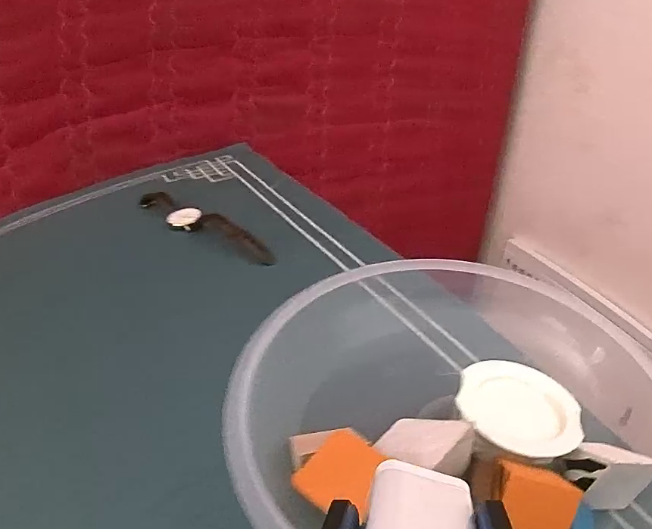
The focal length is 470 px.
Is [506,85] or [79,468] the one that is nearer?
[79,468]

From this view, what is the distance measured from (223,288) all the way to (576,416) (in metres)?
0.24

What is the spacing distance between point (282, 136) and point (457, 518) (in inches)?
22.30

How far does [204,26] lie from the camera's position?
1.600 ft

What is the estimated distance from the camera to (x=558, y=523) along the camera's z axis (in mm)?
134

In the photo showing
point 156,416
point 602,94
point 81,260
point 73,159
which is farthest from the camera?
point 602,94

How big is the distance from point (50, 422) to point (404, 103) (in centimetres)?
61.7

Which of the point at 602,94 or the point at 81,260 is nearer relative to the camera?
the point at 81,260

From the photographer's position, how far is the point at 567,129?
28.63 inches

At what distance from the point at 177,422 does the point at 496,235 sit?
2.755 ft

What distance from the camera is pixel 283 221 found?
1.337 ft

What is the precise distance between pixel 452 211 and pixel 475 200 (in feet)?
0.19

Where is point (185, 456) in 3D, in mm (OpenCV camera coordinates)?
(-70, 87, 205)

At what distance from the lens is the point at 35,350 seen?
270 millimetres

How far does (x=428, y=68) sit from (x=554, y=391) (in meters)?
0.59

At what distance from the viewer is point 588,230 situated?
73.2cm

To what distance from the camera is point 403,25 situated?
23.92 inches

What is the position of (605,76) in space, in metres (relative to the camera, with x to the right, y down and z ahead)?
(0.426, -0.346, 0.638)

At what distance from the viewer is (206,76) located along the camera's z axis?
52.0 cm

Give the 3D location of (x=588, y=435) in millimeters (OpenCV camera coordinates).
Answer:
(143, 89, 214)

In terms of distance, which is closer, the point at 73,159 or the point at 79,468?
the point at 79,468

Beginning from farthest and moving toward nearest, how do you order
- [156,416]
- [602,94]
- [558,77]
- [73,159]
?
[558,77]
[602,94]
[73,159]
[156,416]

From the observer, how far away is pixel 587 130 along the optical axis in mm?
693
